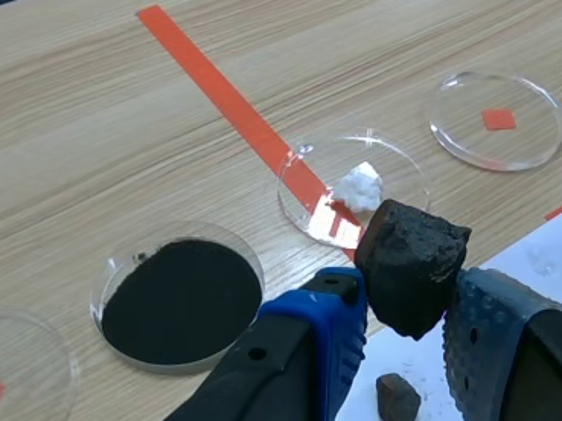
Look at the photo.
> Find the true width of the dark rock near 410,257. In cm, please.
about 2.4 cm
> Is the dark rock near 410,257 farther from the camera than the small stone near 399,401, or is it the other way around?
the small stone
